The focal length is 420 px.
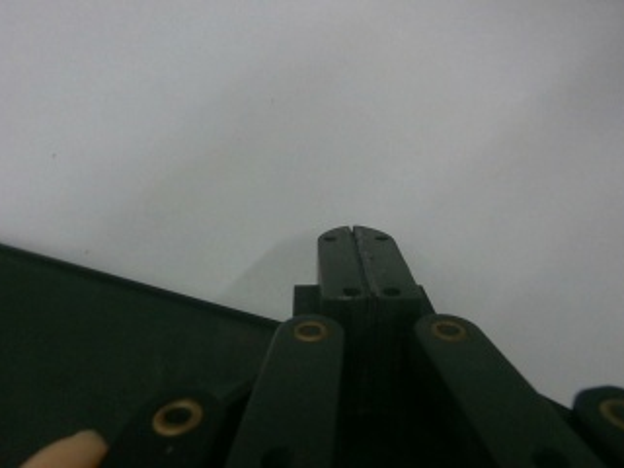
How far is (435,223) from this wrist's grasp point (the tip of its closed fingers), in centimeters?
2.8

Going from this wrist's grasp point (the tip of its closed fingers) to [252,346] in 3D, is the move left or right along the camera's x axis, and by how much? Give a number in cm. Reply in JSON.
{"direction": "left", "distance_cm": 2.4}

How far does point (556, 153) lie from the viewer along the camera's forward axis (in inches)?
5.08

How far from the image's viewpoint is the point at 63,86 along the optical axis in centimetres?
14.7

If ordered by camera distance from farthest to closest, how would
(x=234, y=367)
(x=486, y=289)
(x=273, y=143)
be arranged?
(x=273, y=143) → (x=486, y=289) → (x=234, y=367)

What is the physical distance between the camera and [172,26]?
15.6cm

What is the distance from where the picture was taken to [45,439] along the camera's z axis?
86 mm

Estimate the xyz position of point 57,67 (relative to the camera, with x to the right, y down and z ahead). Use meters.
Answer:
(-0.090, -0.059, 0.150)

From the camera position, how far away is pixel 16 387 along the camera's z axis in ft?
0.292

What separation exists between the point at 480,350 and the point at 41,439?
87 millimetres

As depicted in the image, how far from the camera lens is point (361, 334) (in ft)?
0.245

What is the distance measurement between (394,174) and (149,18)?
0.110 metres

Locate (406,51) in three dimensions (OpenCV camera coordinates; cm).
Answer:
(3.3, -6.3, 14.6)

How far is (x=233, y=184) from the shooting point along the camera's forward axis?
130mm

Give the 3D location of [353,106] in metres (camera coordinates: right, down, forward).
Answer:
(0.014, -0.042, 0.139)

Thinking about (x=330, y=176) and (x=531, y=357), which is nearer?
(x=531, y=357)

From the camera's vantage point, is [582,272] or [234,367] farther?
[582,272]

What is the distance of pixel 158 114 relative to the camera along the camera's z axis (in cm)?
14.1

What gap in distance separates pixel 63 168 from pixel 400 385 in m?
0.121

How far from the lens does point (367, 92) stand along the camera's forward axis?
140 mm

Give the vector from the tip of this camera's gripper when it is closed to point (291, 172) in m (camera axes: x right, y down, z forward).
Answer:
(-0.017, -0.026, 0.017)

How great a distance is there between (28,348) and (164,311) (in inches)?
1.17

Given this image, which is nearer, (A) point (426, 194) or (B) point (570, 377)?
(B) point (570, 377)

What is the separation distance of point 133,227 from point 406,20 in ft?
0.386

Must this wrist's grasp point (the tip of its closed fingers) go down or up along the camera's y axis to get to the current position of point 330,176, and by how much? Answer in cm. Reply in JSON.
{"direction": "up", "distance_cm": 2.5}

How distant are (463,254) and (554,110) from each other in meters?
0.061

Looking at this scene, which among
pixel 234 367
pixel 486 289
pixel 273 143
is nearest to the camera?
pixel 234 367
